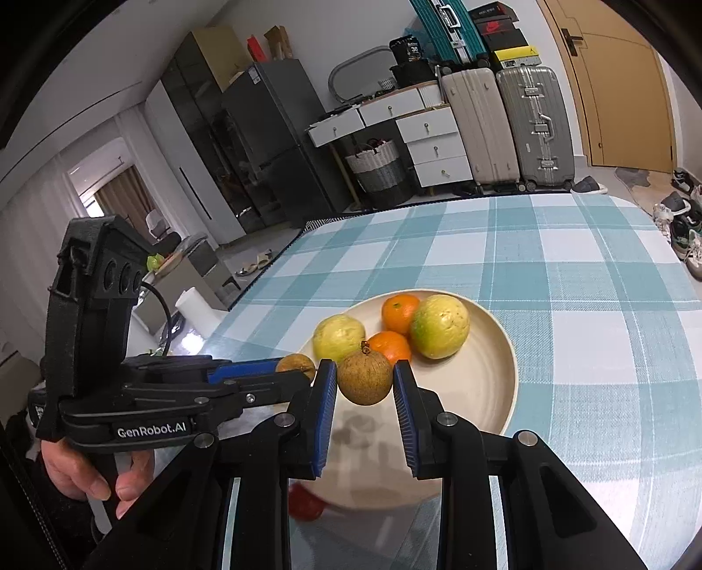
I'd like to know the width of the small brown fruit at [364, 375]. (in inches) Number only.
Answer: 1
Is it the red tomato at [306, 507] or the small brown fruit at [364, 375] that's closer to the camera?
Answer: small brown fruit
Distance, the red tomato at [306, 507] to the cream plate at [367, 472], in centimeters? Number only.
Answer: 5
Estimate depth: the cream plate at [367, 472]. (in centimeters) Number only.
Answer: 17
